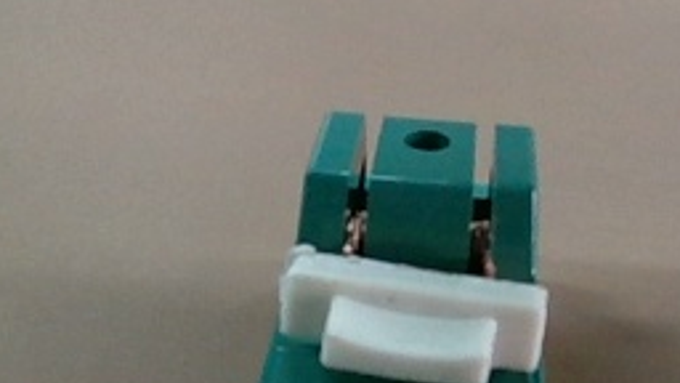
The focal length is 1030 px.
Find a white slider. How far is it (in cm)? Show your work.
Pixel: (383, 320)
Edges: (281, 300), (540, 345)
Size in pixels = √((540 - 281)² + (345 - 300)²) = 263 px
True size ≈ 3.7 cm
Depth = focal length × true size / size in pixels = 1030 × 3.7 / 263 = 14.5 cm
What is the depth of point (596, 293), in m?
0.235
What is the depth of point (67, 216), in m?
0.245
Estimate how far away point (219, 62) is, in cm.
34.0
